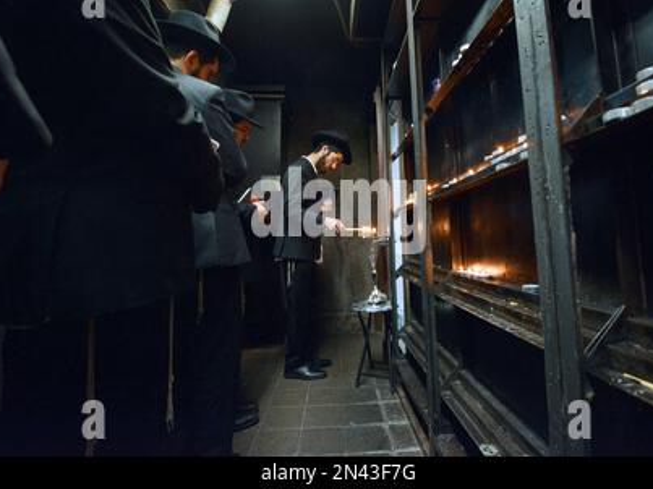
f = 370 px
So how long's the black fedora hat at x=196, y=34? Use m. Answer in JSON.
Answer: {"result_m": 0.34}
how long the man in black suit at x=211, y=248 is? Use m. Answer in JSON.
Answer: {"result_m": 1.70}
